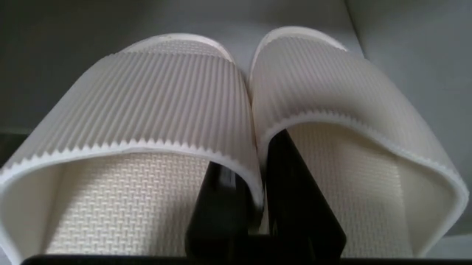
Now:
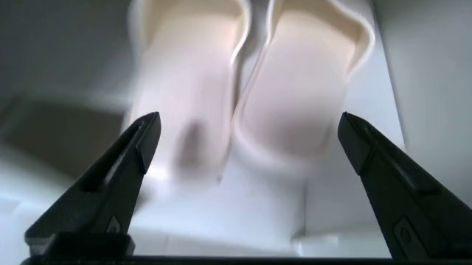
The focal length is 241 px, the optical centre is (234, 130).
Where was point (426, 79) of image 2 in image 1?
[415, 87]
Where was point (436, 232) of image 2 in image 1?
on the gripper
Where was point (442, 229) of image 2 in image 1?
on the gripper
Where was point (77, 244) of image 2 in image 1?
on the gripper
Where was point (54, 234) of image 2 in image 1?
on the gripper
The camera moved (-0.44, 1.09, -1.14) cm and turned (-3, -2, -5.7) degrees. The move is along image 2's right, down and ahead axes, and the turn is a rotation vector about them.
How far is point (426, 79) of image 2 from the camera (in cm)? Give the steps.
In image 1: (415, 87)
Lens distortion: small
With the camera's turn undone = (415, 87) rotated by (3, 2, 5.7) degrees = (434, 92)
Shift in y = 92 - 79 = 13 px
Pixels from centre = 92 - 130 = -38 px
Depth = (focal length · move down - pixels from centre · move ahead) / shift = (241 · 1.09 - (-38) · (-1.14)) / 13 = (262.69 - 43.32) / 13 = 219.37 / 13 = 16.9 cm
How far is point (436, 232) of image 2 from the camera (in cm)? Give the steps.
In image 1: it moves with the camera, so can't triangulate
Depth by eye ≈ 6.4 cm
